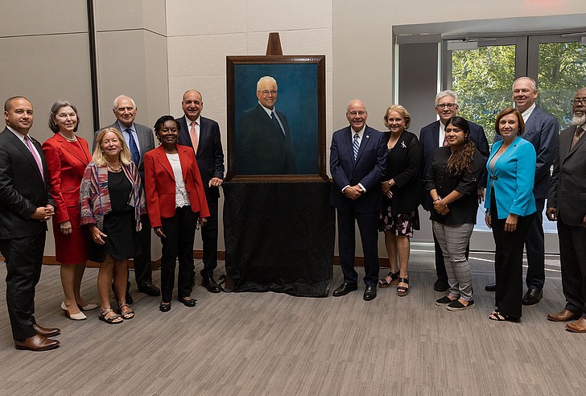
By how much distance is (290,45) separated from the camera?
5.73m

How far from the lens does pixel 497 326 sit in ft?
13.0

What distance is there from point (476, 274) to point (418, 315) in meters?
1.51

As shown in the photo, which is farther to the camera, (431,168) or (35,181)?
(431,168)

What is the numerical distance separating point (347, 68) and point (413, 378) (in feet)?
11.3

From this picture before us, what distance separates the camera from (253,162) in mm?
4843

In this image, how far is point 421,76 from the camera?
6.30m

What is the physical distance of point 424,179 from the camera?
4751 mm

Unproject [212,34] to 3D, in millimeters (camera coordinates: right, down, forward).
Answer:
(-880, -1801, 5904)

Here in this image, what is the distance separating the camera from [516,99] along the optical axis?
445 centimetres

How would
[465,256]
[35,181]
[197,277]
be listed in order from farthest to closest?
[197,277] > [465,256] > [35,181]

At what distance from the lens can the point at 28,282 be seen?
3628 millimetres

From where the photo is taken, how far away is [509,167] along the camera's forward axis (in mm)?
3796

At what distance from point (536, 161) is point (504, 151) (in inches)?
22.4

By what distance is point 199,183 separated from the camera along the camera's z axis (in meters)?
4.51

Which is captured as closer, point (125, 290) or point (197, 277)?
point (125, 290)

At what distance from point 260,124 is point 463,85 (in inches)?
108

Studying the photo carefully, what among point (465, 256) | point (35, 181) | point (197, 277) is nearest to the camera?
point (35, 181)

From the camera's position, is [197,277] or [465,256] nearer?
[465,256]

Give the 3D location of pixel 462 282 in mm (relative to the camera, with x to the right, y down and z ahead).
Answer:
(1375, 689, 4346)

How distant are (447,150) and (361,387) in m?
2.11

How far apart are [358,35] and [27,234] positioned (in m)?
3.66

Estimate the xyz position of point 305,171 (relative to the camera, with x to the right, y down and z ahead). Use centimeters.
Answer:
(11, -24, 482)
